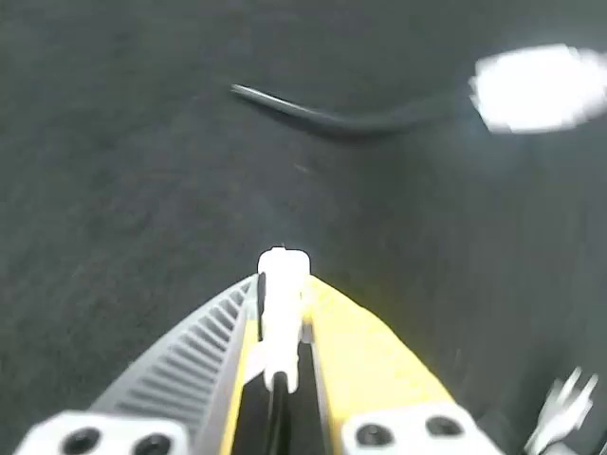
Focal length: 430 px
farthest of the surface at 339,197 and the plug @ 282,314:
surface at 339,197
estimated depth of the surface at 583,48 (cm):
26.4
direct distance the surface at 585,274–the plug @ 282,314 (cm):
27.0
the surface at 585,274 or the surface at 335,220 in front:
surface at 335,220
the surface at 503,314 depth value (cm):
26.9
